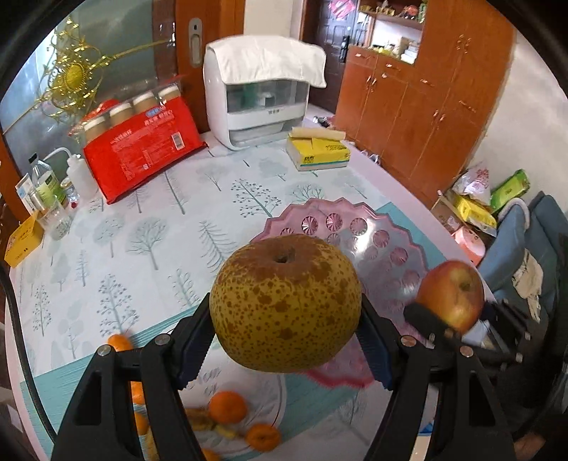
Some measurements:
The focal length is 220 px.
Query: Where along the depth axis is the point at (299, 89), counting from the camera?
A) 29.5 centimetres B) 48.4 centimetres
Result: B) 48.4 centimetres
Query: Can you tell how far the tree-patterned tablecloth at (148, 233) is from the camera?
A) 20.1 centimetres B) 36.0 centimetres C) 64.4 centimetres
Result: B) 36.0 centimetres
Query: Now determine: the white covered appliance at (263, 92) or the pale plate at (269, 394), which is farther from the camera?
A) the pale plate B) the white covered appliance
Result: B) the white covered appliance
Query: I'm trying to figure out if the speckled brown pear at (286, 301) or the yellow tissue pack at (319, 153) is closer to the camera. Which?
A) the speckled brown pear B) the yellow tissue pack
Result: A) the speckled brown pear
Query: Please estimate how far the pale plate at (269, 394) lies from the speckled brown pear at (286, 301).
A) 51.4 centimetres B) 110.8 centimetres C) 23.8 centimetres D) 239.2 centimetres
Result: C) 23.8 centimetres
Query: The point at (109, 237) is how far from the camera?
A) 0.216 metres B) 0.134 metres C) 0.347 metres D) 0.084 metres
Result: C) 0.347 metres
